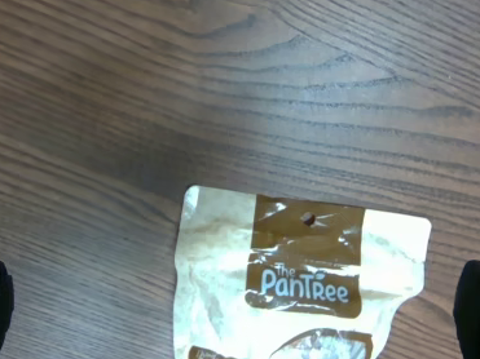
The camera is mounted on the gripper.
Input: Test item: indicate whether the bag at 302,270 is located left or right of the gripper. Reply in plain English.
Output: To grasp the bag at 302,270, the jaws have to slide right.
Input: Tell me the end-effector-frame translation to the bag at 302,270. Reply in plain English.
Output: Using the gripper's own axes, the move from the fingertips to the bag at 302,270 is 1.9 in right, 4.9 in down and 5.3 in forward.
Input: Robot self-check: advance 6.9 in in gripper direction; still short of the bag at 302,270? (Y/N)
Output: N
